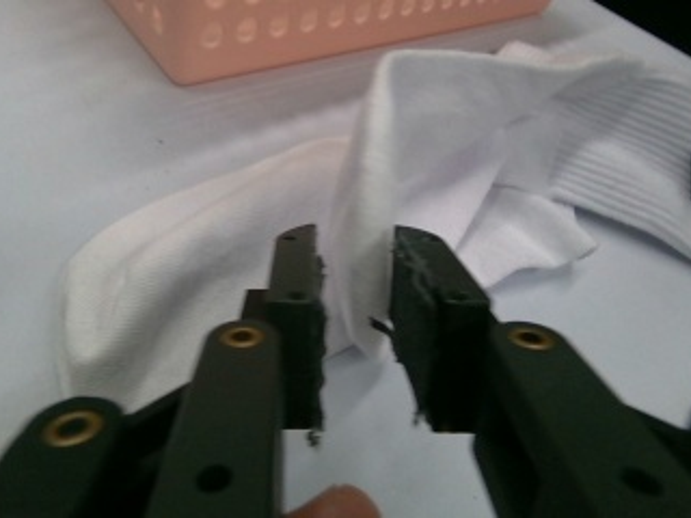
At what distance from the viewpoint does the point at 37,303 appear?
0.117 m

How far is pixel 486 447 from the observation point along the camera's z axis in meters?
0.075

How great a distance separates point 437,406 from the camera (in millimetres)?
81

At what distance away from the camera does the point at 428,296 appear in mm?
83

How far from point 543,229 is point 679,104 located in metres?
0.081

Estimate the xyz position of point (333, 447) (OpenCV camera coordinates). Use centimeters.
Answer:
(-0.3, 4.8, 12.0)

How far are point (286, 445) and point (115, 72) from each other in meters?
0.153

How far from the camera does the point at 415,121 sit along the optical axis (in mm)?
146

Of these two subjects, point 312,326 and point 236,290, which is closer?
point 312,326

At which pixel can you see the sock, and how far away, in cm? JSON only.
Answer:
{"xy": [456, 141], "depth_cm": 16.5}

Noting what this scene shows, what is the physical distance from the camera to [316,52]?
21.0 centimetres

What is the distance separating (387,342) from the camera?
0.132 metres

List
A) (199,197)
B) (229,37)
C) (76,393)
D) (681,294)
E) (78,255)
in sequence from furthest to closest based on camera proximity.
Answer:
(681,294) → (229,37) → (199,197) → (78,255) → (76,393)

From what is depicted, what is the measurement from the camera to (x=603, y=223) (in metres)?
0.208

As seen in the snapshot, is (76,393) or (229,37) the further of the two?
(229,37)

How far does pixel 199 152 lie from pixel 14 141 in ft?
0.194

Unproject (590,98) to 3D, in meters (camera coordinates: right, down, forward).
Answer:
(0.096, -0.064, 0.192)

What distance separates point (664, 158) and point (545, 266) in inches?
3.22
